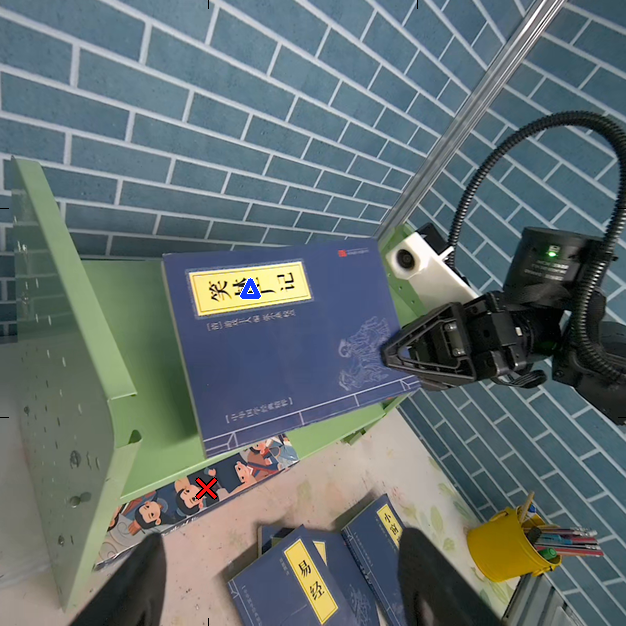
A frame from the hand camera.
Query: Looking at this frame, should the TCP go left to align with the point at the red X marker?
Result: yes
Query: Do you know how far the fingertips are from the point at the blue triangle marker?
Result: 0.189 m.
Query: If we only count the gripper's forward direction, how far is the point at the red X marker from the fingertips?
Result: 0.199 m in the pointing direction.
